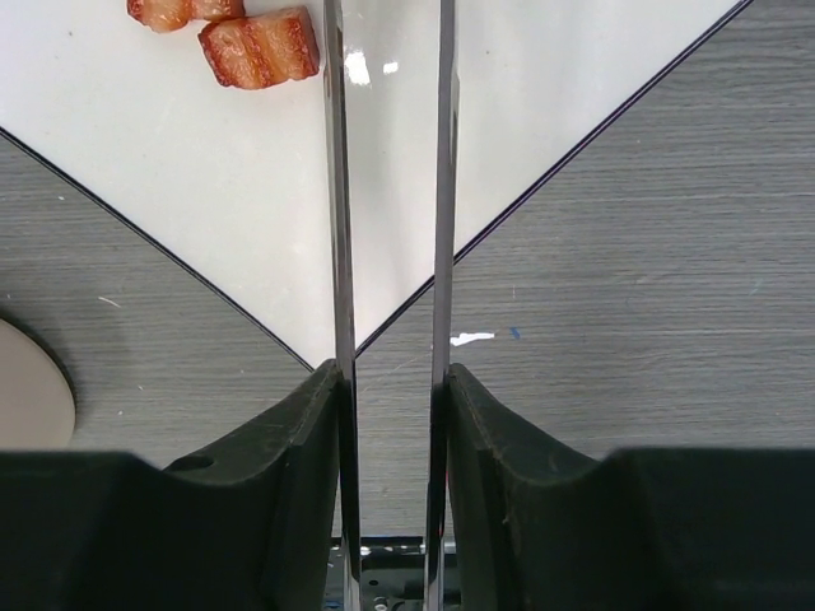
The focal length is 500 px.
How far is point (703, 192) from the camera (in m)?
0.21
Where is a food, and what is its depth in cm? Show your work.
Location: (261, 51)
Edges: (210, 61), (314, 40)
Apparent size = √((314 − 210)² + (61 − 40)²) = 106 px
Physical size ≈ 3.5 cm
Depth = focal length × physical size ÷ apparent size = 500 × 3.5 ÷ 106 = 16.5 cm
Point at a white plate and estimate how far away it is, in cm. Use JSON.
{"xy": [213, 168], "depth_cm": 19.2}
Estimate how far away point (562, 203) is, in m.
0.21
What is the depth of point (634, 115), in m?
0.20
